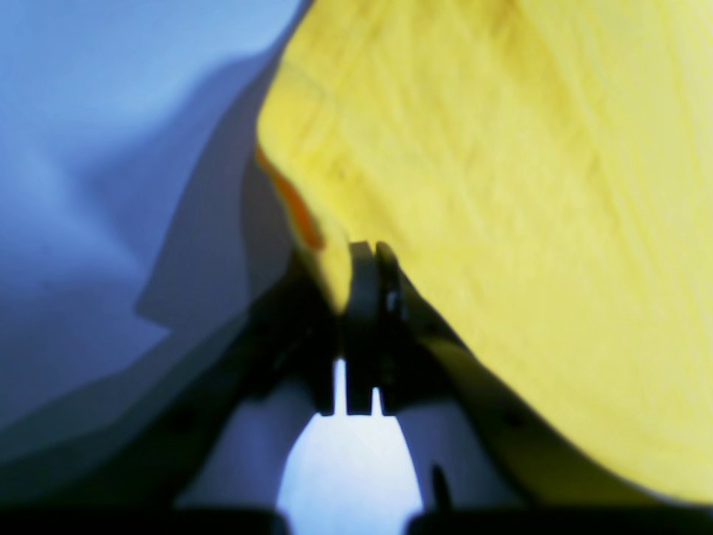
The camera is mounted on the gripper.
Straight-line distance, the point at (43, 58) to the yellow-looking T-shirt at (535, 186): 17.2 cm.
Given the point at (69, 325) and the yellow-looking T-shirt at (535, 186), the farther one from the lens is the yellow-looking T-shirt at (535, 186).
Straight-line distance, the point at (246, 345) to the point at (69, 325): 4.6 cm.
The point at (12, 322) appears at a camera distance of 8.4 cm.
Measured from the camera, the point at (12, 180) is 8.6 cm away.
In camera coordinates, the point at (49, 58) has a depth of 9.2 cm.
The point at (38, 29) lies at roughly 9.2 cm from the camera.
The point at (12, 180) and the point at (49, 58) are 3.0 cm apart.
